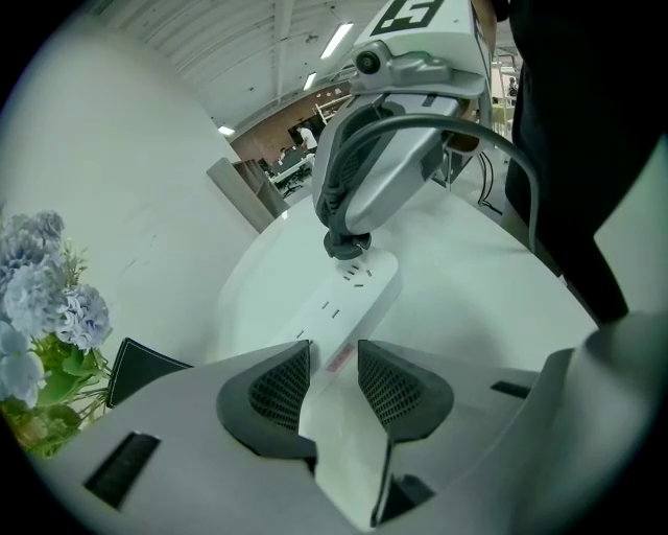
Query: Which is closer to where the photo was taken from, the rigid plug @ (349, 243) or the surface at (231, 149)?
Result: rigid plug @ (349, 243)
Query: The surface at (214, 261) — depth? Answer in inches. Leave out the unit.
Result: 19
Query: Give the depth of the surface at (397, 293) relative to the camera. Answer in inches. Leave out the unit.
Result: 5
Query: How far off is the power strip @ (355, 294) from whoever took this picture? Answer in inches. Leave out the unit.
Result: 5
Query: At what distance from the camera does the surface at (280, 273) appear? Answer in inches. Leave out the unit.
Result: 10
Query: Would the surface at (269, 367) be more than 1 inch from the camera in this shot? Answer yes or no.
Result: Yes.
